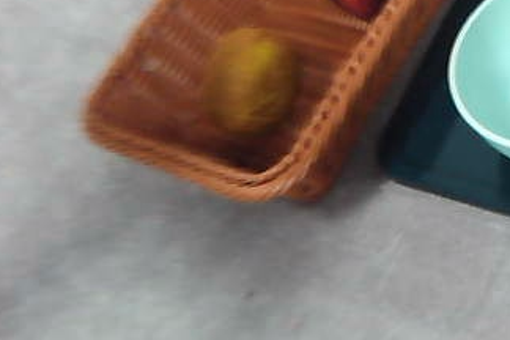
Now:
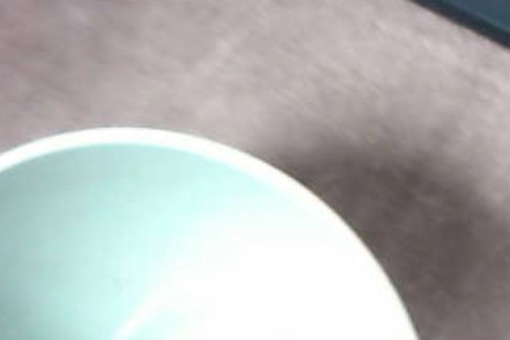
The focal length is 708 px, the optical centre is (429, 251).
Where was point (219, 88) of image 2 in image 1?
[395, 260]
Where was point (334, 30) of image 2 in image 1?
[446, 226]
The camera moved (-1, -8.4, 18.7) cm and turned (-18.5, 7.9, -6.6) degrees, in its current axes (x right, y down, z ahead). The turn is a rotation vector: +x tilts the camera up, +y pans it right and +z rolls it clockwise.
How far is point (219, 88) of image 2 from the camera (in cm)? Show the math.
Same point in image 1: (395, 260)
Lens distortion: small
Without the rotation = (395, 260) rotated by (18.5, -7.9, 6.6) degrees = (304, 12)
Disparity in x = 304 - 219 = 85 px
Pixels from centre = 304 - 429 = -125 px
Depth = (focal length × move right - pixels from centre × move ahead) / disparity = (708 × (-1) - (-125) × 18.7) / 85 = (-708 - (-2337.5)) / 85 = 1629.5 / 85 = 19.2 cm
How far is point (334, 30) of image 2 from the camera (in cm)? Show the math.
Same point in image 1: (446, 226)
Lens distortion: small
Without the rotation = (446, 226) rotated by (18.5, -7.9, 6.6) degrees = (362, -18)
Disparity in y = -18 - 30 = -48 px
Pixels from centre = -18 - 251 = -269 px
Depth = (focal length × move down - pixels from centre × move ahead) / disparity = (708 × (-8.4) - (-269) × 18.7) / (-48) = (-5947.2 - (-5030.3)) / (-48) = -916.9 / (-48) = 19.1 cm
